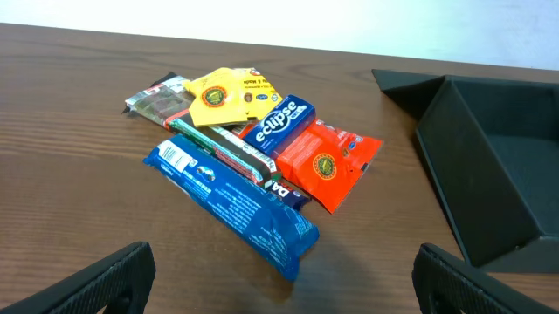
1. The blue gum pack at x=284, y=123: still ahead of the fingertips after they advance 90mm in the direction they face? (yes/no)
yes
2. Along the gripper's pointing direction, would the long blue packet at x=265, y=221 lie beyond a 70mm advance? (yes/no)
yes
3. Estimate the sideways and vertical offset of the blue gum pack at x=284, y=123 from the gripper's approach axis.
In the gripper's frame, pointing the fingers straight at the blue gum pack at x=284, y=123 calls for a shift of 3mm to the right and 27mm down.
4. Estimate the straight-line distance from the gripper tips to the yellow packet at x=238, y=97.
Measured from the fingertips, the yellow packet at x=238, y=97 is 243mm away.
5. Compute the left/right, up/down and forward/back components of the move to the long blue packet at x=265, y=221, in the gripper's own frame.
The fingertips will meet the long blue packet at x=265, y=221 after a gripper-frame move of 13mm to the left, 74mm down and 111mm forward.
